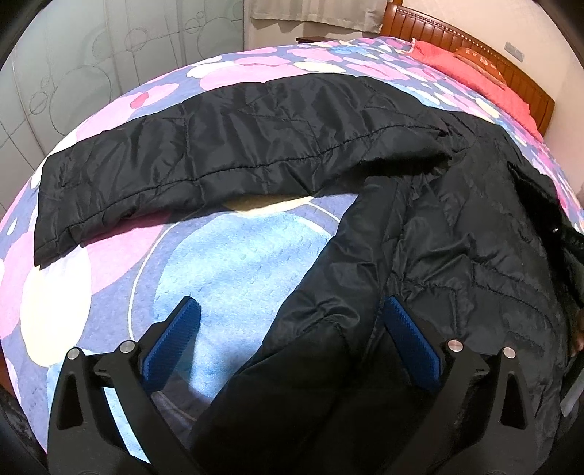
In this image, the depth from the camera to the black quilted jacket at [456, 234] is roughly 11 centimeters.
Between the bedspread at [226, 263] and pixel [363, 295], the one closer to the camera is pixel [363, 295].
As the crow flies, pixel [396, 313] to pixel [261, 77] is 35 centimeters.
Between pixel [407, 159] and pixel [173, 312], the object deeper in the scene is pixel [407, 159].
